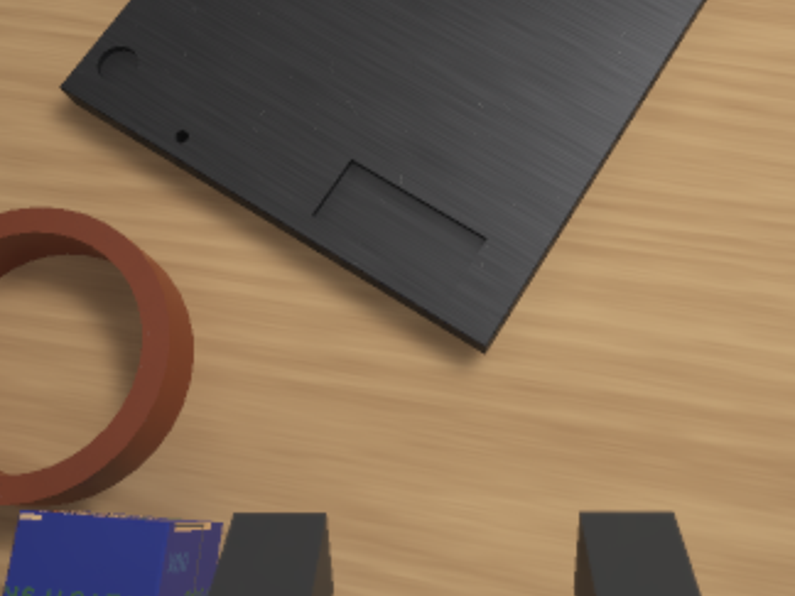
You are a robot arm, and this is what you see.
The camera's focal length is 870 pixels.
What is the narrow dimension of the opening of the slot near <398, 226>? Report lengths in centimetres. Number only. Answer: 2.4
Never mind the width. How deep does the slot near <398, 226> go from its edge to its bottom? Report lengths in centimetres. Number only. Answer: 0.3
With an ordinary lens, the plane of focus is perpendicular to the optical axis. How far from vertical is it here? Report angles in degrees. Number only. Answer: 75
